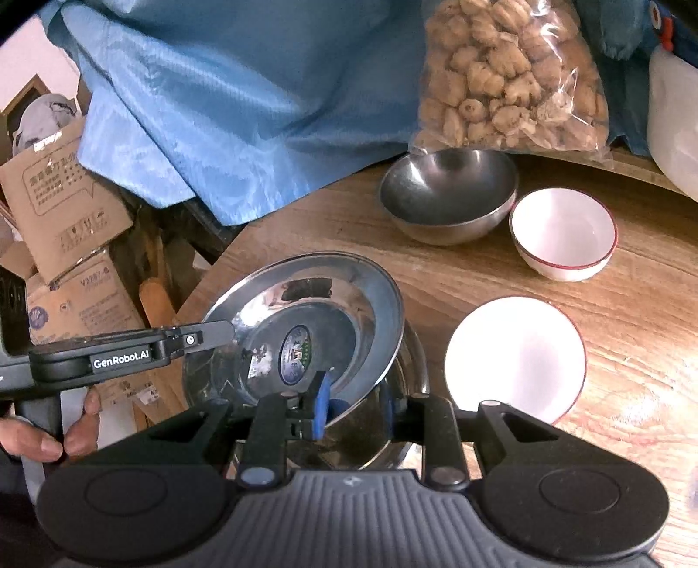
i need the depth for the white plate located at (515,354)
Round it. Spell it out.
Nineteen centimetres
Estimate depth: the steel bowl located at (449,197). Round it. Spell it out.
Twenty-seven centimetres
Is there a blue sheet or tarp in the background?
Yes, at the top
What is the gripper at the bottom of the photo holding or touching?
A shiny metal plate
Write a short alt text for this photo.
Grippers and metal and white dishes on a wooden table
